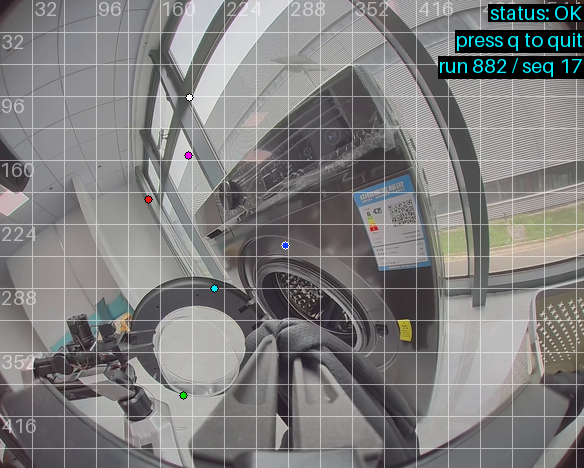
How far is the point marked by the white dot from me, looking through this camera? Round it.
4 ft
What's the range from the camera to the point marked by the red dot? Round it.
10 ft
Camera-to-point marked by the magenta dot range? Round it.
6 ft
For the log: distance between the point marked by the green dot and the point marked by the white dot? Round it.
7 ft
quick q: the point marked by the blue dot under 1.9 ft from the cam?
yes
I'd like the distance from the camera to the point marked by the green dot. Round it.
1 ft
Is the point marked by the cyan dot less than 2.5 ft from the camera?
yes
